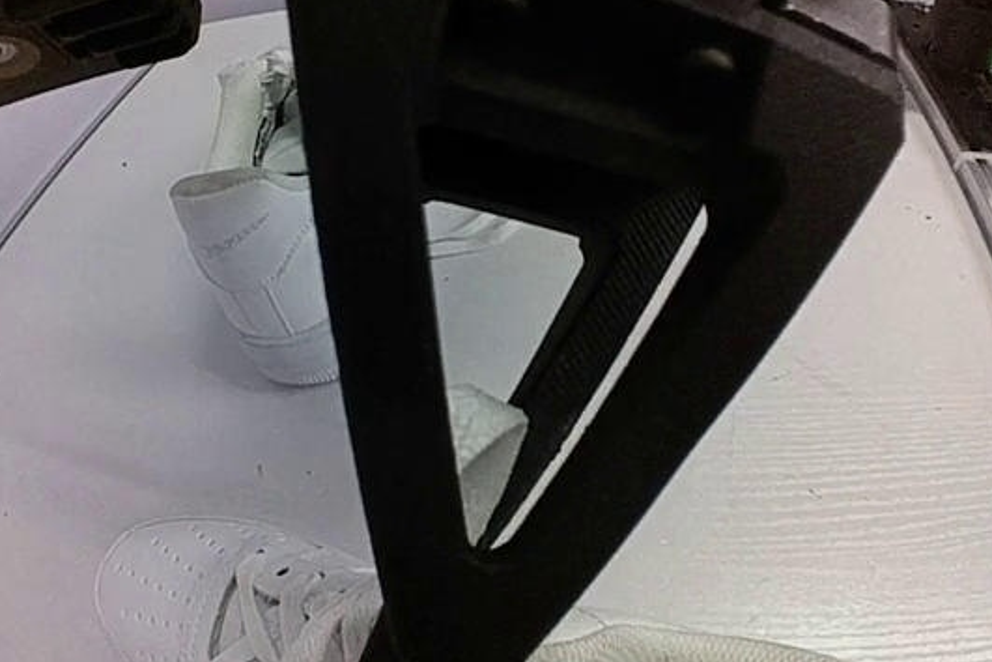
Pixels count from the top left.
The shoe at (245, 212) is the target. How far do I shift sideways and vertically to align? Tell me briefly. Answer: Jog 7.5 cm to the left and 0.8 cm up.
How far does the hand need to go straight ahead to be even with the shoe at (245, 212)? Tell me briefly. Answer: Around 15.0 cm to go.
